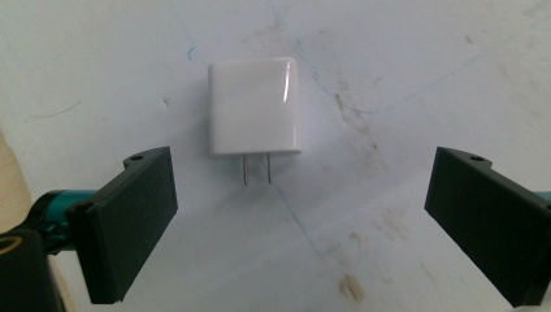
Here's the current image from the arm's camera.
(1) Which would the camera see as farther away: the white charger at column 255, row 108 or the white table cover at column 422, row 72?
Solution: The white table cover
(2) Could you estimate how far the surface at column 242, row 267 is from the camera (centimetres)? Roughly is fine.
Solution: Approximately 16 centimetres
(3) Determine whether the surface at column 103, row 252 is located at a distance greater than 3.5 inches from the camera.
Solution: Nope
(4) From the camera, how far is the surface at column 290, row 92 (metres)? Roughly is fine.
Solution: Approximately 0.14 metres
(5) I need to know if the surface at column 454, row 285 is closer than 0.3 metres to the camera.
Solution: Yep
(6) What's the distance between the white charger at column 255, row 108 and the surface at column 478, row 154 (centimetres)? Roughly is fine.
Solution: Approximately 13 centimetres
